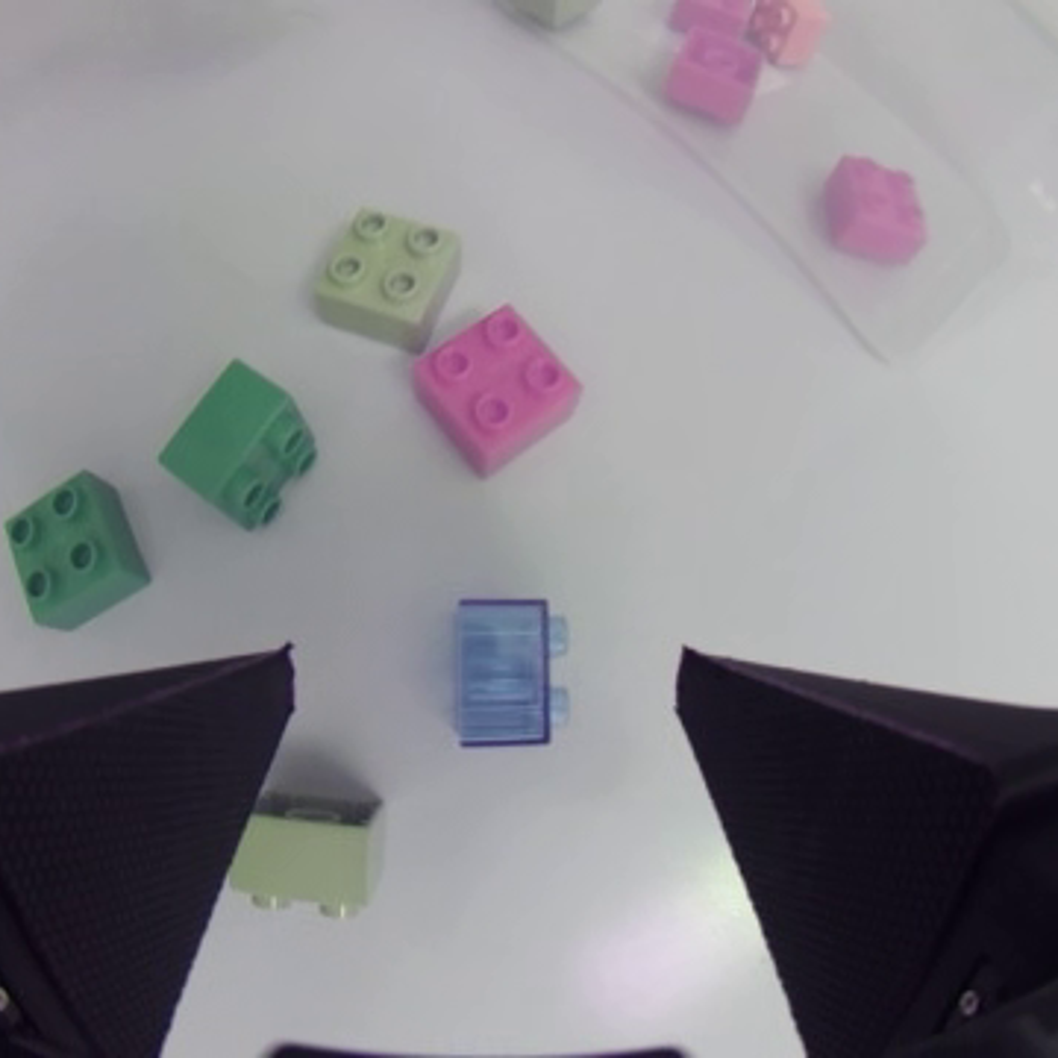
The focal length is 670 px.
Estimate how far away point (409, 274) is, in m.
0.171
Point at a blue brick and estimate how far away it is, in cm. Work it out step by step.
Pixel: (506, 674)
Opposite edges: (506, 601), (506, 745)
Apparent span = 745 − 601 = 144 px
Physical span ≈ 3.1 cm
Distance = focal length × physical span / apparent span = 670 × 3.1 / 144 = 14.4 cm
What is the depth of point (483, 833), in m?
0.155
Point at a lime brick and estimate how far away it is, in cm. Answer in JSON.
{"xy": [307, 856], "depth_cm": 12.3}
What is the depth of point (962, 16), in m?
0.292
